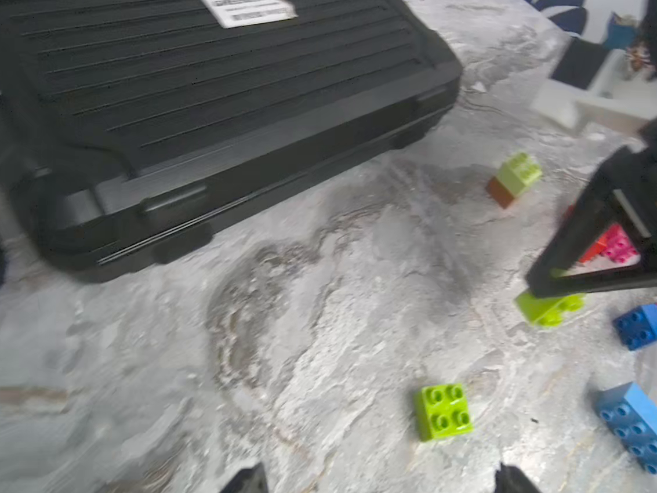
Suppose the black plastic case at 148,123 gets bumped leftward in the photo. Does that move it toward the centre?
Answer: no
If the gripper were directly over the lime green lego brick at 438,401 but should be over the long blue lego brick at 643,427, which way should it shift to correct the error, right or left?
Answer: right
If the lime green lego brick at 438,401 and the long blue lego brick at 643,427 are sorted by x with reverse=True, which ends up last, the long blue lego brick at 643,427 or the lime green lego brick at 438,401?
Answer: the lime green lego brick
